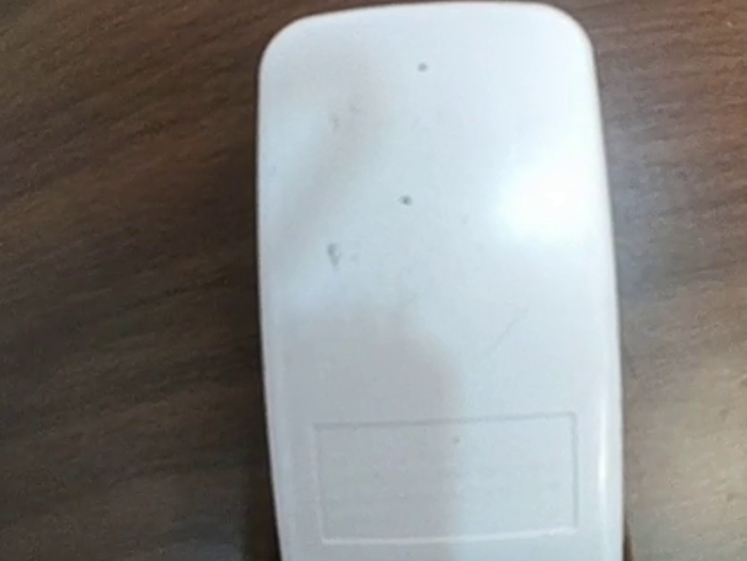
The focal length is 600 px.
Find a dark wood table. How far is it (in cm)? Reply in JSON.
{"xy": [38, 215], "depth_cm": 10.5}
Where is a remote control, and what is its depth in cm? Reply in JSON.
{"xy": [437, 286], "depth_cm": 8.4}
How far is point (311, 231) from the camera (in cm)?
8.5
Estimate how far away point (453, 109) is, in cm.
8.5
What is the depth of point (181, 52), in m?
0.105
